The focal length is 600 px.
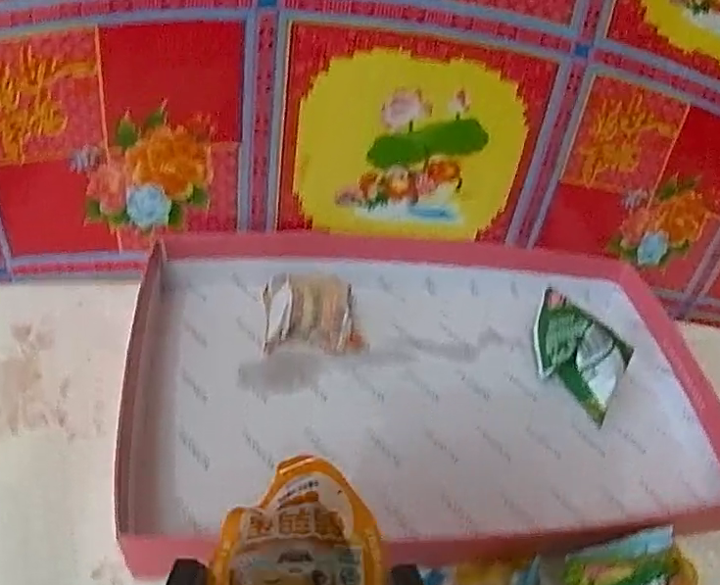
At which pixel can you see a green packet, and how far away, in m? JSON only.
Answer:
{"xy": [578, 354], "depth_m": 0.287}

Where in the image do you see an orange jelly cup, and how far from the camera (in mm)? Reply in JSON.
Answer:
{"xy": [296, 569], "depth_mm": 104}

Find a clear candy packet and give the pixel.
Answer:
(311,315)

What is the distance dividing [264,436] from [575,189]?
214 mm

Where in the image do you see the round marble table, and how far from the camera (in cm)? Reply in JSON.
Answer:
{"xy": [2, 501], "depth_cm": 19.6}

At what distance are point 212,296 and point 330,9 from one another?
157mm

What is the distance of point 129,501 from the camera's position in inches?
7.55

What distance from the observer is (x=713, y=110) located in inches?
11.30

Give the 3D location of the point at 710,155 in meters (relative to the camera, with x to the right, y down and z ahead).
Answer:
(0.206, -0.091, 0.306)

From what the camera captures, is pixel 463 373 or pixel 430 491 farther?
pixel 463 373

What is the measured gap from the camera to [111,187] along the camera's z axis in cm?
28.2

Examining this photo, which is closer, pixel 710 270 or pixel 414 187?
pixel 414 187

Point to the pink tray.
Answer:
(411, 535)

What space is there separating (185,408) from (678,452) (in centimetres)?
25.0

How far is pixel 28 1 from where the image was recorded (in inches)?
8.36

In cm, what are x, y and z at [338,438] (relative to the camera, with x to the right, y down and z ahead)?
(-0.9, 6.2, 25.0)

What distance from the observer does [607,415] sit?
0.948 ft

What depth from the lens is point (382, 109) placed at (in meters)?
0.279

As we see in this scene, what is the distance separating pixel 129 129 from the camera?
0.264 meters

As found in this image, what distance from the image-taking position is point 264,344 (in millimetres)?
285

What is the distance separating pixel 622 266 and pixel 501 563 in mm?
222

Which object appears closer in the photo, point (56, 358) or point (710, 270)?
point (56, 358)
